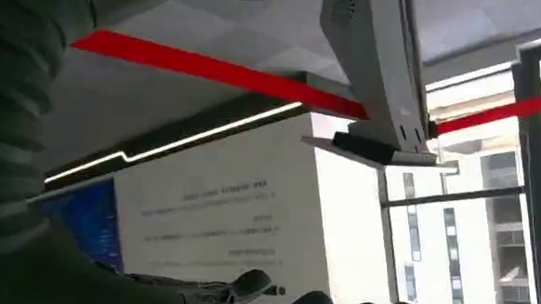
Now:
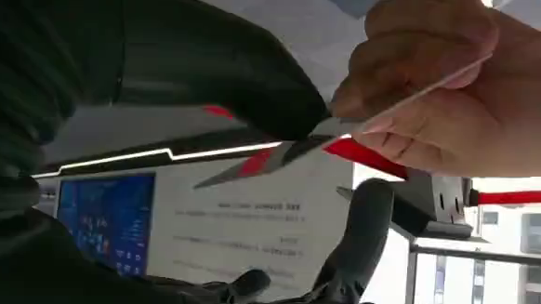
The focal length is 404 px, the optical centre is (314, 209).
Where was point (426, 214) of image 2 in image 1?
[390, 145]
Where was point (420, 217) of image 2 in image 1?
[386, 149]
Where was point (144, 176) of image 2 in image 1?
[102, 184]
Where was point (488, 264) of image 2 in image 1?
[457, 212]
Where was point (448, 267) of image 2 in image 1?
[420, 223]
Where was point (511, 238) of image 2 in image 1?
[476, 182]
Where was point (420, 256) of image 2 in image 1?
[392, 210]
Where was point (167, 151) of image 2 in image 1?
[121, 154]
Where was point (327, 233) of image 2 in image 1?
[300, 202]
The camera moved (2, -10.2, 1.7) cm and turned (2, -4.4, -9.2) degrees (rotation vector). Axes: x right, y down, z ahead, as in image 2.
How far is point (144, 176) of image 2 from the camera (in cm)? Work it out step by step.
Match in image 1: (102, 184)
Lens distortion: small
Corrected for the turn = (102, 184) rotated by (-2, 4.4, 9.2) degrees = (146, 169)
Shift in y = 169 − 176 = -7 px, too small to triangulate
Depth by eye ≈ 541.7 cm
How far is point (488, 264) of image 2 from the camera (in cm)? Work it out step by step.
Match in image 1: (457, 212)
Lens distortion: small
Corrected for the turn = (457, 212) rotated by (-2, 4.4, 9.2) degrees = (490, 252)
Shift in y = 252 − 264 = -12 px
Pixels from centre = 252 − 209 = 43 px
Depth = (focal length × move down − pixels from centre × move ahead) / shift = (404 × (-10.2) − 43 × 1.7) / (-12) = (-4120.8 − 73.1) / (-12) = -4193.9 / (-12) = 349.5 cm
